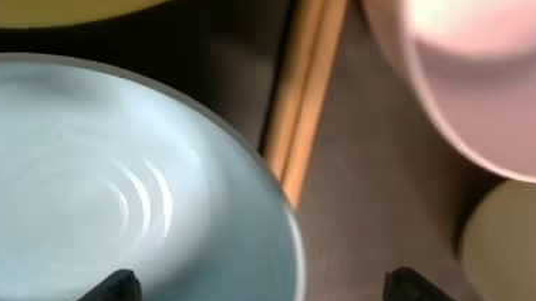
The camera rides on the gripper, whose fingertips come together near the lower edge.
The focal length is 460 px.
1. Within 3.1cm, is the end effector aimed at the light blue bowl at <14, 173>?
No.
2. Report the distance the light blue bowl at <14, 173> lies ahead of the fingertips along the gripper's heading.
Around 45mm.
